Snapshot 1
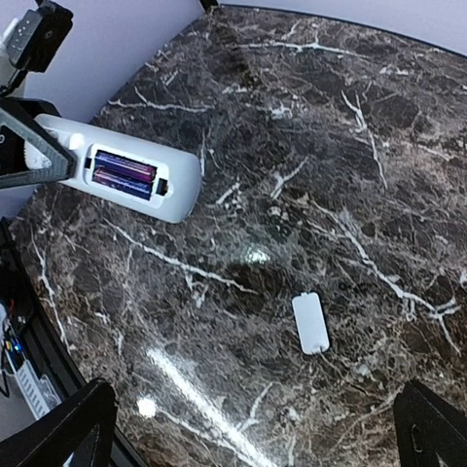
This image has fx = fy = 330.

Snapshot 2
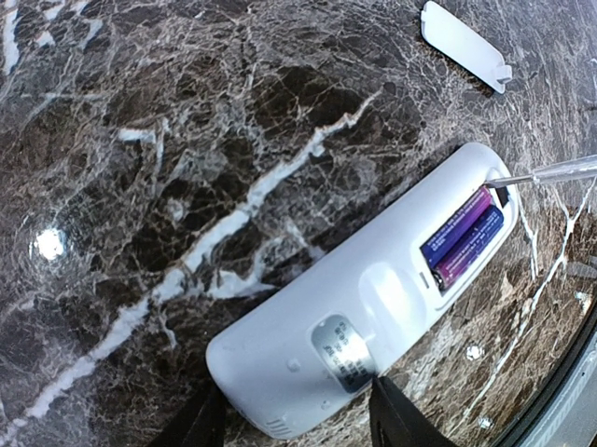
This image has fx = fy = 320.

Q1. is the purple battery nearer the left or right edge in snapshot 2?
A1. Right

